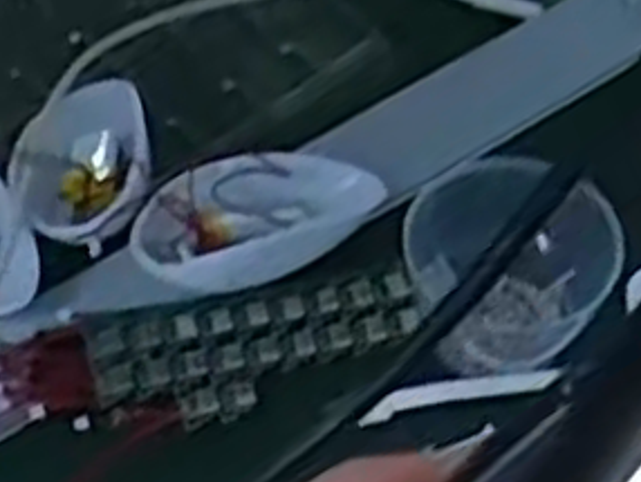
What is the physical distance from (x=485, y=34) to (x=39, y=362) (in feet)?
0.764

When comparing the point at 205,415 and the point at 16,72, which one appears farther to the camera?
the point at 16,72

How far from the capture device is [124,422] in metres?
0.458

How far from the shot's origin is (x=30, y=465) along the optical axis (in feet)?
1.490

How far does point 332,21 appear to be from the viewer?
583mm

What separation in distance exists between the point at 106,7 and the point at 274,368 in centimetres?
19.2

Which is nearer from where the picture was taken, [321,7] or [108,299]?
[108,299]

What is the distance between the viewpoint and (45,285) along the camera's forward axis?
0.472m

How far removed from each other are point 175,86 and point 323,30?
2.45 inches

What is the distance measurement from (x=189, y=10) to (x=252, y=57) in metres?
0.032

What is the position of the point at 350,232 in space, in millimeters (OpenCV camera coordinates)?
(10, -3, 488)

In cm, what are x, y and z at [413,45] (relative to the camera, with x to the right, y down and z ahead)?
(3.6, -7.7, 58.7)

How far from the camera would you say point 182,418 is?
1.502 feet

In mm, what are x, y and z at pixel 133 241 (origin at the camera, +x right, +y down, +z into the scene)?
(-61, 0, 479)

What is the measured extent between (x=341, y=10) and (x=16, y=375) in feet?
0.684

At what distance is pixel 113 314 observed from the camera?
470 millimetres

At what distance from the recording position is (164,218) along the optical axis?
0.478 m

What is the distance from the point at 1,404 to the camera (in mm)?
458

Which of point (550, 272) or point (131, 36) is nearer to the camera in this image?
point (550, 272)

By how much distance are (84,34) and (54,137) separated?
0.066 m

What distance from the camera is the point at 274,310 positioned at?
47.7 centimetres
